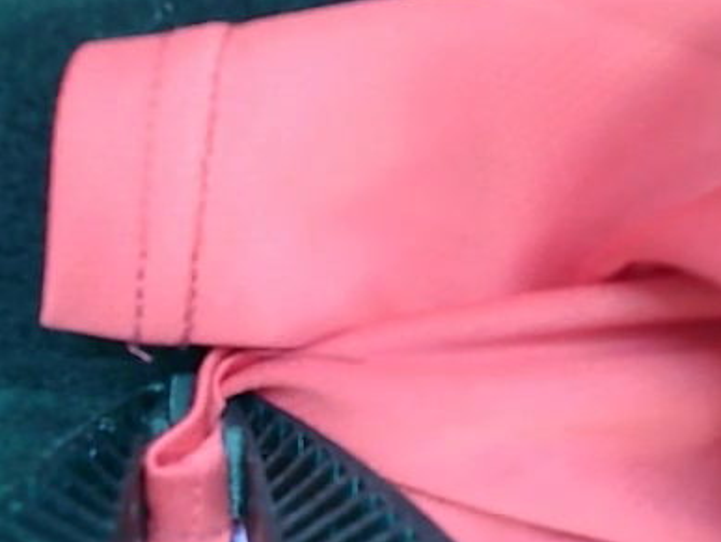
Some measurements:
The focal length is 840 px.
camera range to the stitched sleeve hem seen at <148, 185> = 136 mm.
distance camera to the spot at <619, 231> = 141 mm.
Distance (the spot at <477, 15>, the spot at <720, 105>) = 41 mm.
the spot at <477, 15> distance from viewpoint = 137 mm.
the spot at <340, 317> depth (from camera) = 141 mm.
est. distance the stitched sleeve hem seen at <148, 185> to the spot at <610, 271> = 76 mm.
